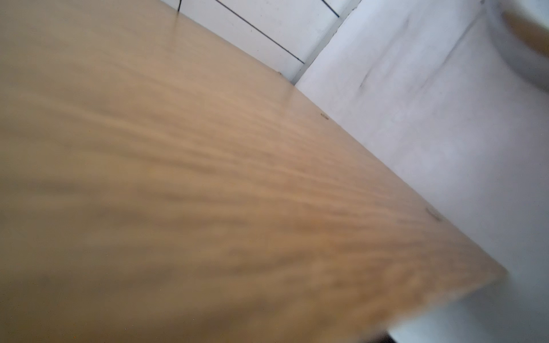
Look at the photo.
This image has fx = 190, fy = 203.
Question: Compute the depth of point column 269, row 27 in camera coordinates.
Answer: 21.3 centimetres from the camera.

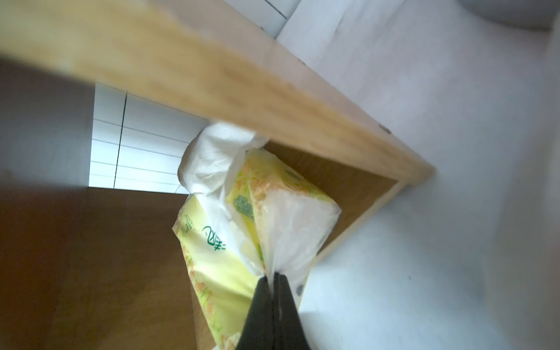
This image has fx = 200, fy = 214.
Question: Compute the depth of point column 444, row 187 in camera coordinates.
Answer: 9.5 centimetres from the camera.

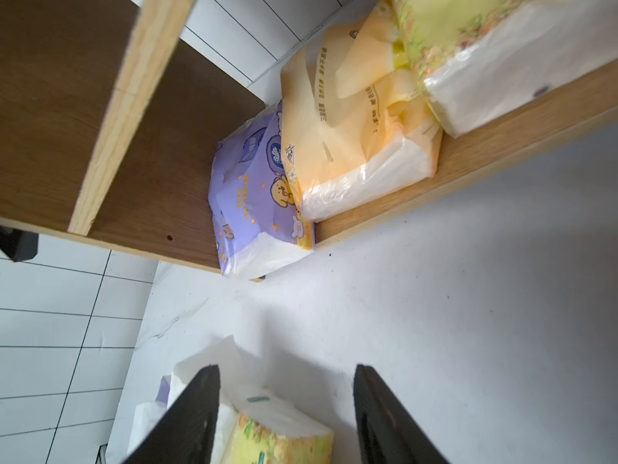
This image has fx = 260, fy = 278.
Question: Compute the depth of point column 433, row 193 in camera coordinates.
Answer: 16.3 centimetres from the camera.

